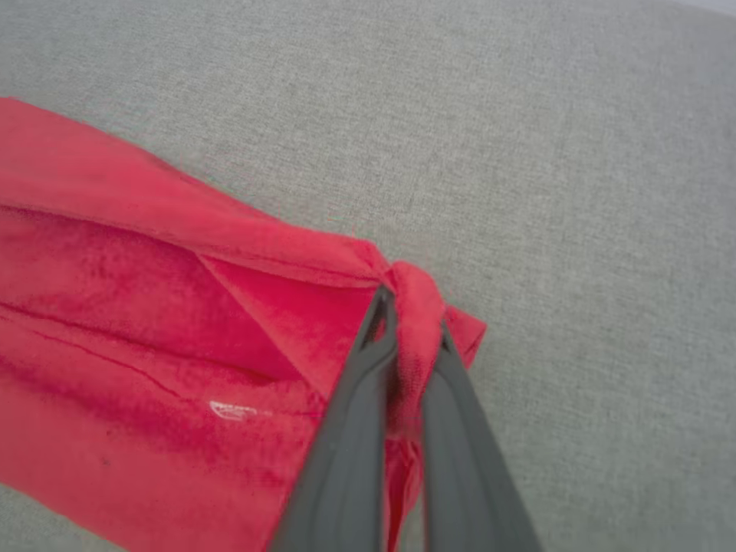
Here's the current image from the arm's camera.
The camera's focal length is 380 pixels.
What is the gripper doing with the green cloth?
The cloth is red rather than green, and the gripper is pinching a fold of it.
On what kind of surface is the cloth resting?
A plain grey, fabric-like surface.
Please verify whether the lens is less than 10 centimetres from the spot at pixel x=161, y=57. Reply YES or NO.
NO
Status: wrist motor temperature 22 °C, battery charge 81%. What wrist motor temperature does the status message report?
22 °C
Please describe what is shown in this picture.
Two grey gripper fingers are pinching a fold of red cloth that lies on a grey, textured surface.
